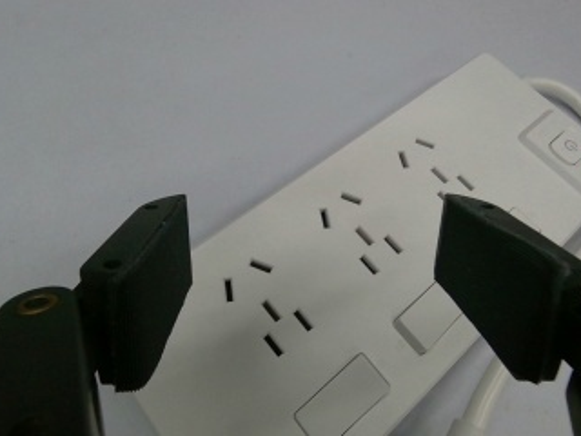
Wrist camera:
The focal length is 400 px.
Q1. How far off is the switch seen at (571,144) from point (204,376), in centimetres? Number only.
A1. 17.6

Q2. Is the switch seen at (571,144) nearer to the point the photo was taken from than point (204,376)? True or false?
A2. false

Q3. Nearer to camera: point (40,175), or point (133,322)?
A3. point (133,322)

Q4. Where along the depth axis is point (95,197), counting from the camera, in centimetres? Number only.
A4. 16.8

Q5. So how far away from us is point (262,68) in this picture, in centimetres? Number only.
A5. 20.8

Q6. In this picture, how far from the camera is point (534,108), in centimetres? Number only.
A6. 18.1

